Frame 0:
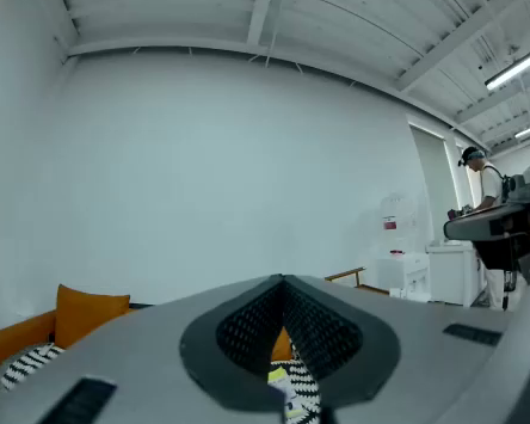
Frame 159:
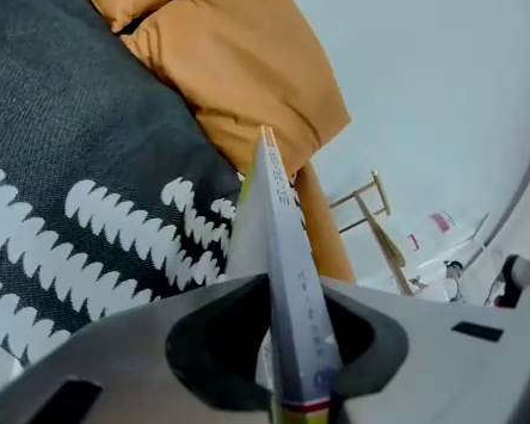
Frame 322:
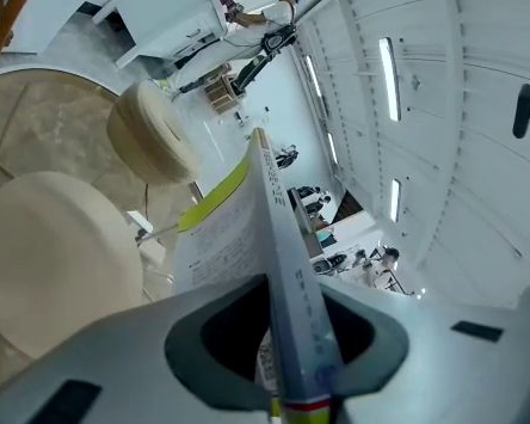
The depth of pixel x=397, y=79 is 1.6 m.
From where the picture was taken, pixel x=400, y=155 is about 2.9 m away.
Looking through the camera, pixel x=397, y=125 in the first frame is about 1.8 m away.
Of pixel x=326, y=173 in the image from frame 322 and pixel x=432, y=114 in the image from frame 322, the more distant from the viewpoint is pixel x=326, y=173 in the image from frame 322.
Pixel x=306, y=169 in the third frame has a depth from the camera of 6.1 m.
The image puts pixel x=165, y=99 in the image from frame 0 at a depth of 1.2 m.
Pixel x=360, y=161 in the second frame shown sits 0.8 m from the camera.
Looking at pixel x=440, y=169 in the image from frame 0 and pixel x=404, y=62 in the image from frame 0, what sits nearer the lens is pixel x=404, y=62 in the image from frame 0.
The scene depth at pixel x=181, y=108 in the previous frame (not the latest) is 0.3 m.
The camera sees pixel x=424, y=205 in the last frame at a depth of 2.8 m.
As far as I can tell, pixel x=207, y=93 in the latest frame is 2.9 m from the camera.
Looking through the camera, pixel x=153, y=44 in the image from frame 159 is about 0.2 m away.
